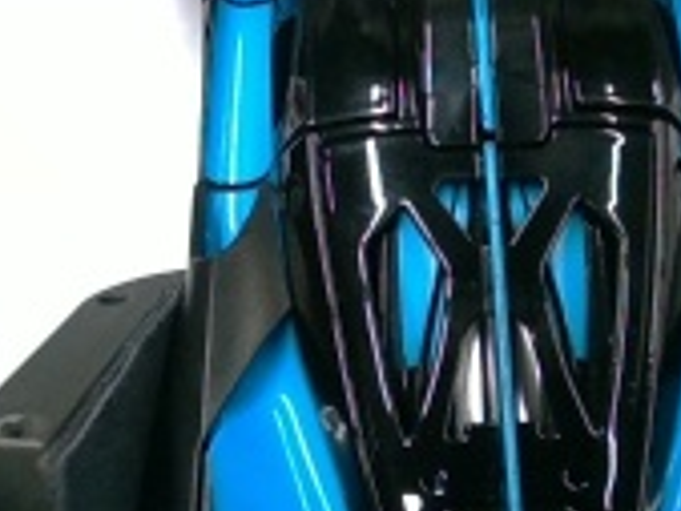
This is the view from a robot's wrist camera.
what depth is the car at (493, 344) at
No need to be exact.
0.07 meters.
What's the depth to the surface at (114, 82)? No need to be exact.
0.14 meters.
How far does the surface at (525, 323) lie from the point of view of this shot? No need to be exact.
0.07 meters.
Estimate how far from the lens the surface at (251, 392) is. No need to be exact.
0.07 meters.
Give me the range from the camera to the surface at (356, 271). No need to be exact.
0.08 meters.
